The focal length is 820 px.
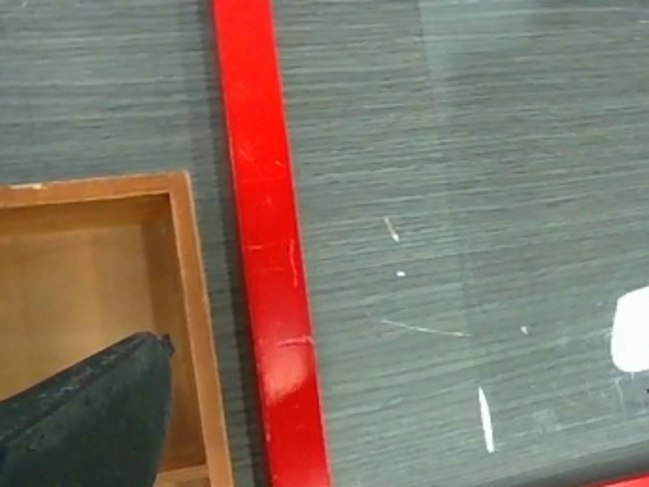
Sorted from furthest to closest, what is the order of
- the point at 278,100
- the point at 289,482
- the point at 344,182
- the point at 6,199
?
the point at 344,182 → the point at 278,100 → the point at 289,482 → the point at 6,199

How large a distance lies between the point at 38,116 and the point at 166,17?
0.059 m

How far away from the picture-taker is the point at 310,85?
0.320 metres

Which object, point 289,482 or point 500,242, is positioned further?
point 500,242

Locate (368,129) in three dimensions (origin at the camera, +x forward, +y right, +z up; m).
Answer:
(0.322, 0.018, 0.045)

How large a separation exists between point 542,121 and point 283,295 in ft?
0.451

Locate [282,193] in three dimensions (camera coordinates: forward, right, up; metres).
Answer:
(0.290, -0.014, 0.018)

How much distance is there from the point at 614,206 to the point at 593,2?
9.3 centimetres

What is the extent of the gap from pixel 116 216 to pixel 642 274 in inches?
8.39

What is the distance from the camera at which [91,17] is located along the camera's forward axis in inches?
12.10

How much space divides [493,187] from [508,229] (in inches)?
0.71

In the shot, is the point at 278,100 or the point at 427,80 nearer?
the point at 278,100

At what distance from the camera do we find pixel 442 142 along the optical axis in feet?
1.074

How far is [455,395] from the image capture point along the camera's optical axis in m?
0.311

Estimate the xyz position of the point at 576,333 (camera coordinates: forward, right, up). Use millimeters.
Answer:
(325, 104, -37)

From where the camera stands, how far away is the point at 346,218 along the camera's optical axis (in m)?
0.314

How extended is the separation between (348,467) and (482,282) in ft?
0.290

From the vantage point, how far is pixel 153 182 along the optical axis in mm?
253

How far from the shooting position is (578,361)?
0.323 meters

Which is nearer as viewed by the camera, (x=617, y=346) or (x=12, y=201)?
(x=12, y=201)

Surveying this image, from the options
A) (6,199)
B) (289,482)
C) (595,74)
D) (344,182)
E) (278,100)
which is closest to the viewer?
(6,199)

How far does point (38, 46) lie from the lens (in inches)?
11.89

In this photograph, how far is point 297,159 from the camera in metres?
0.314
